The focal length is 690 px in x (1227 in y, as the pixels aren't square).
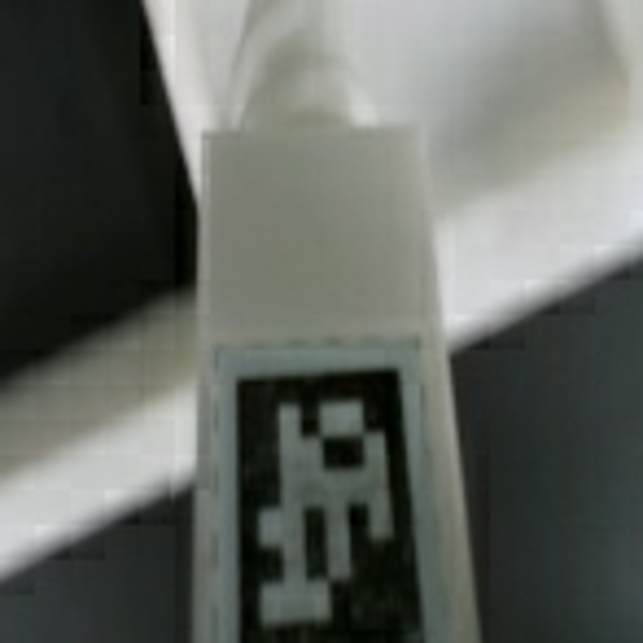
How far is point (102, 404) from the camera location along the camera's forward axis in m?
0.219

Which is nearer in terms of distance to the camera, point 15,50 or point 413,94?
point 15,50

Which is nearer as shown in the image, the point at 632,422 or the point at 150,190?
the point at 150,190

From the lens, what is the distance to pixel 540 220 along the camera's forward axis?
0.726ft

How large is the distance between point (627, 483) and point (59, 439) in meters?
0.254

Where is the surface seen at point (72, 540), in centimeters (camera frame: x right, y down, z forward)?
(-10.5, 5.2, 28.3)

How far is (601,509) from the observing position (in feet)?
1.101

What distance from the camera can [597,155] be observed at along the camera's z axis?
0.217m

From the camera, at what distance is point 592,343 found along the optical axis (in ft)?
0.952

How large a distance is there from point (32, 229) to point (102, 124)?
0.033 meters

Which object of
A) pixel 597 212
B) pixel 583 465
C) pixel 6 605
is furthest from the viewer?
pixel 583 465

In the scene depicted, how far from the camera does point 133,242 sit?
0.761ft

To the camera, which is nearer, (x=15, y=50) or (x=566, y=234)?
(x=15, y=50)

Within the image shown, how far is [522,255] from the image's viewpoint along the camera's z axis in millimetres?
226

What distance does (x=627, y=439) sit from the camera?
1.041 ft

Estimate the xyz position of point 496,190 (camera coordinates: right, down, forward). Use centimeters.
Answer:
(5.4, -2.3, 21.7)

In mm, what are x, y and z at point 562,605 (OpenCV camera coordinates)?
(124, 83, 362)

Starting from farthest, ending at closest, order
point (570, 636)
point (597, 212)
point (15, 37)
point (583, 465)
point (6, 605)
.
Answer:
1. point (570, 636)
2. point (583, 465)
3. point (6, 605)
4. point (597, 212)
5. point (15, 37)

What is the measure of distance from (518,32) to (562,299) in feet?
0.256

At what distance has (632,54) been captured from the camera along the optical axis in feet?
0.676

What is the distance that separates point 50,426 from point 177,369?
43 millimetres

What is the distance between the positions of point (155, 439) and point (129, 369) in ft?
0.051

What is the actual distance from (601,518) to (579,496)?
0.061ft
